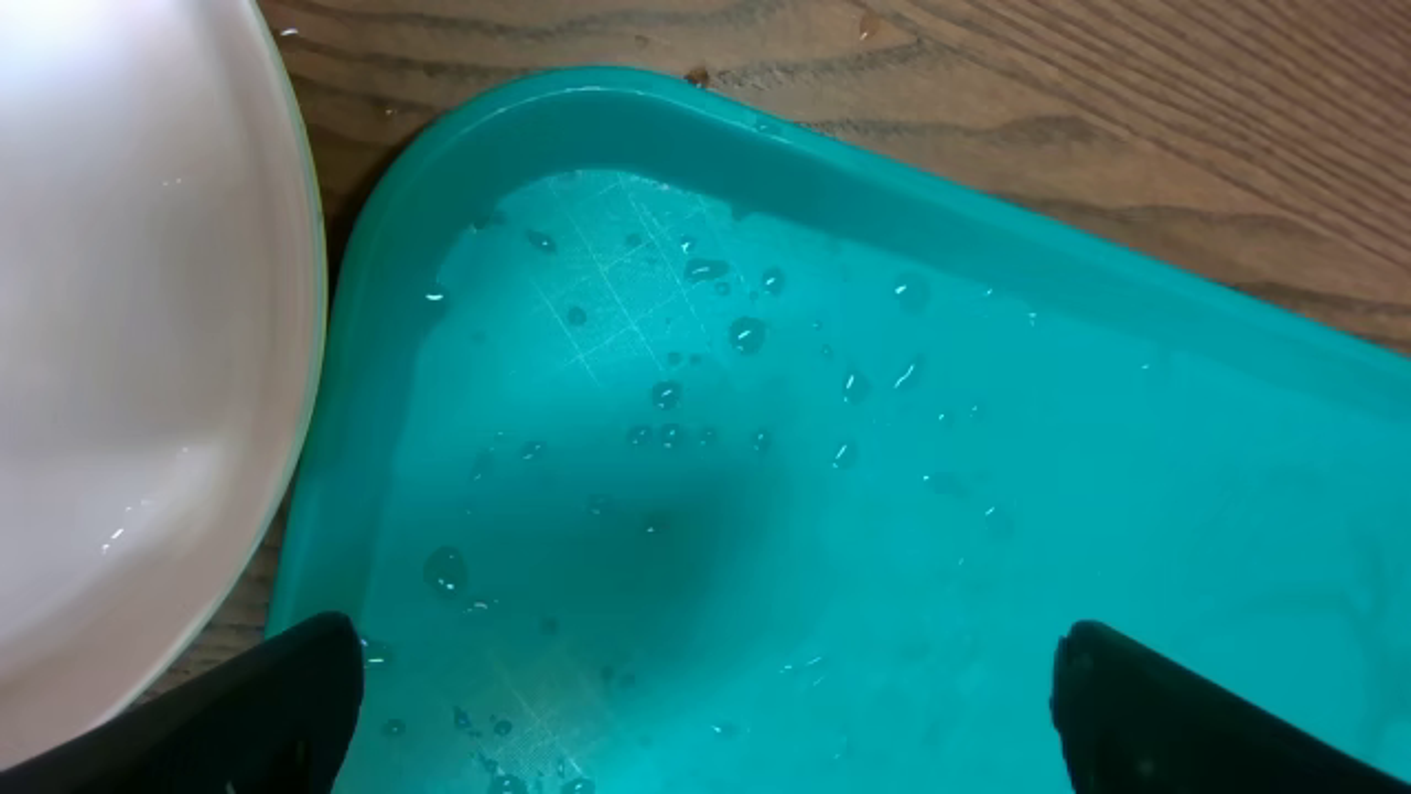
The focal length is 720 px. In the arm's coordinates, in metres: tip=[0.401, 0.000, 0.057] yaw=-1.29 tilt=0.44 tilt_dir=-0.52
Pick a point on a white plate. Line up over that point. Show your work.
White plate: at (164, 287)
Going straight down, the gripper lands at: (610, 507)
Offset right in the image ≈ -0.076 m
Offset up in the image ≈ 0.047 m
Image right, in the arm's axes = (cos(yaw), sin(yaw)) = (cos(-1.29), sin(-1.29)) = (0.277, -0.961)
Image up, in the arm's axes = (-sin(yaw), cos(yaw)) = (0.961, 0.277)
Move = offset right * image right + offset up * image up = -0.076 * (0.277, -0.961) + 0.047 * (0.961, 0.277) = (0.024, 0.086) m
Goal = tip + move = (0.401, 0.000) + (0.024, 0.086) = (0.425, 0.086) m
Length of the move = sqrt(0.024^2 + 0.086^2) = 0.089 m
Lined up to begin with (within 0.02 m)? 0.089 >= 0.02, so no
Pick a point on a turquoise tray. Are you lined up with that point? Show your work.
Turquoise tray: at (781, 426)
Going straight down, the gripper lands at: (610, 507)
Offset right in the image ≈ 0.041 m
Offset up in the image ≈ 0.015 m
Image right, in the arm's axes = (cos(yaw), sin(yaw)) = (cos(-1.29), sin(-1.29)) = (0.277, -0.961)
Image up, in the arm's axes = (-sin(yaw), cos(yaw)) = (0.961, 0.277)
Move = offset right * image right + offset up * image up = 0.041 * (0.277, -0.961) + 0.015 * (0.961, 0.277) = (0.026, -0.035) m
Goal = tip + move = (0.401, 0.000) + (0.026, -0.035) = (0.427, -0.035) m
Length of the move = sqrt(0.026^2 + (-0.035)^2) = 0.044 m
Lined up (within 0.02 m)? 0.044 >= 0.02, so no
